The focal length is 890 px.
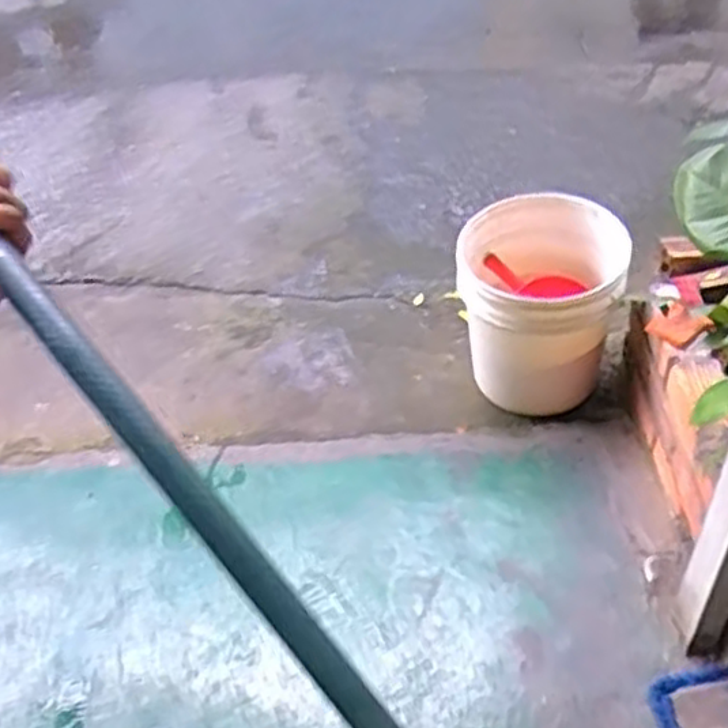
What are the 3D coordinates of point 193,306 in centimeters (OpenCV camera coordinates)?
(-41.3, -13.9, 214.4)

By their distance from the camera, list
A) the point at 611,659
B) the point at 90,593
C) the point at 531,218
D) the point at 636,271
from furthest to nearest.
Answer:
1. the point at 636,271
2. the point at 531,218
3. the point at 90,593
4. the point at 611,659

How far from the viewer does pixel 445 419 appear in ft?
6.01

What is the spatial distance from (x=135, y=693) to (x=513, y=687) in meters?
0.59

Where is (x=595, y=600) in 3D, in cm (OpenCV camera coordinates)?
(37.3, 38.2, 144.1)

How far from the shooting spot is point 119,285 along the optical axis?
7.456ft

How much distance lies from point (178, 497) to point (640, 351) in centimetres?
148.5

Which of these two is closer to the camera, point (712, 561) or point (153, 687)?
point (712, 561)

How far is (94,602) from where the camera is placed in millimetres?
1537

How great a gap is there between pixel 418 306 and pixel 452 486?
0.56 m

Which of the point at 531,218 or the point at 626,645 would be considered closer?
the point at 626,645

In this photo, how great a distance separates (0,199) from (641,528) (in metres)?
1.34

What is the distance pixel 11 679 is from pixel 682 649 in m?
1.06

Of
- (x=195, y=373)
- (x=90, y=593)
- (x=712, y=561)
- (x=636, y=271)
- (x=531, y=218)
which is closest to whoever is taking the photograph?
(x=712, y=561)

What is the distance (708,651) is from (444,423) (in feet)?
2.25

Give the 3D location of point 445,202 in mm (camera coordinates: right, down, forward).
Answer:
(215, -428, 2352)

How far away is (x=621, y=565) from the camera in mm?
1486

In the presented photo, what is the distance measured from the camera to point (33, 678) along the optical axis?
1.43 meters

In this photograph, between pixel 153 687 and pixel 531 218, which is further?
pixel 531 218

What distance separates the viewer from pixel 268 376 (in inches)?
78.45

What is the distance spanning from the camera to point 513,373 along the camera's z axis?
174.6 centimetres

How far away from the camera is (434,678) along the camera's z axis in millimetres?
1371

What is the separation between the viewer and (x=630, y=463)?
5.373 feet
